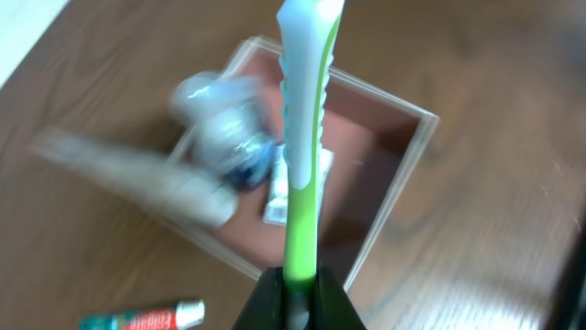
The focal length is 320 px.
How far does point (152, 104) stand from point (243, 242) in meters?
0.224

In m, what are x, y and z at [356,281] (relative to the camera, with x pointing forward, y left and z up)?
(0.332, -0.066, -0.122)

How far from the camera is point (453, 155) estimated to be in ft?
1.169

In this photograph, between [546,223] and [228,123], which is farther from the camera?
[546,223]

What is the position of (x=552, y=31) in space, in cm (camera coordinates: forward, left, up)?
(38.3, -31.0, 16.0)

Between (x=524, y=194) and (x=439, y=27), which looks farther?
(x=439, y=27)

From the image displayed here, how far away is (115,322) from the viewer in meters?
0.338

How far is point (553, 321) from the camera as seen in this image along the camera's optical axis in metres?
0.300

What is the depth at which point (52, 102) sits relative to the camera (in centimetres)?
44.7

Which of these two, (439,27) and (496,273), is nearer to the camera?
(496,273)

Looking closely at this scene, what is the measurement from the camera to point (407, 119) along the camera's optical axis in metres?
0.294

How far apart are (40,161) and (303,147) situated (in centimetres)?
48.3

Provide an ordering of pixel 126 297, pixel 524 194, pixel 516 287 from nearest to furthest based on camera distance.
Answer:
1. pixel 516 287
2. pixel 524 194
3. pixel 126 297

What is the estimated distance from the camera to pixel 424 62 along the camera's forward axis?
39.2 cm

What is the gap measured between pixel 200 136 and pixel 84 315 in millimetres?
272

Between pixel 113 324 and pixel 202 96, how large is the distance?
27.8cm

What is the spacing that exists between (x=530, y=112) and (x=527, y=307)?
0.208m

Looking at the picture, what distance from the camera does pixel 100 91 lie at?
0.442 m

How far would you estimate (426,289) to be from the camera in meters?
0.322

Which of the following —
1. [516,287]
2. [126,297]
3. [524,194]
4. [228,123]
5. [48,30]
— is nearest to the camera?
[228,123]

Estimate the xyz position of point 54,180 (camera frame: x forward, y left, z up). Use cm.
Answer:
(41.2, 31.1, -2.1)

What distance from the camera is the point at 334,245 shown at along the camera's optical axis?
34.4 cm

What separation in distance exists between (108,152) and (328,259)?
12.22 inches
